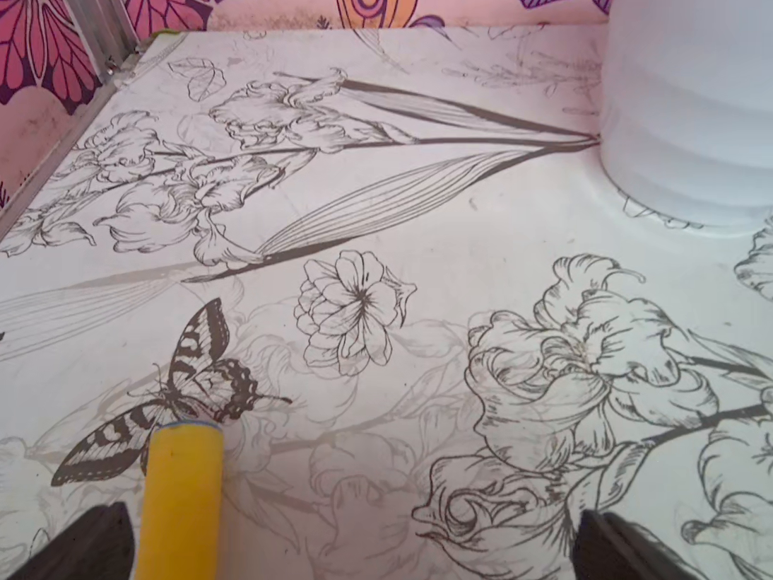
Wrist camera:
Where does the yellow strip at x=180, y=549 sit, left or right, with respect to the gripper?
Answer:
Left!
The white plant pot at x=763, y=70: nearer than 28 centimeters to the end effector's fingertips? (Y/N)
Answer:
Y
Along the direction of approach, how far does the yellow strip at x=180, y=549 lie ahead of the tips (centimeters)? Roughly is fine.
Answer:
The yellow strip at x=180, y=549: 3 centimeters.
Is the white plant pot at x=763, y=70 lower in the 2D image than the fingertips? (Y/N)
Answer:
N.
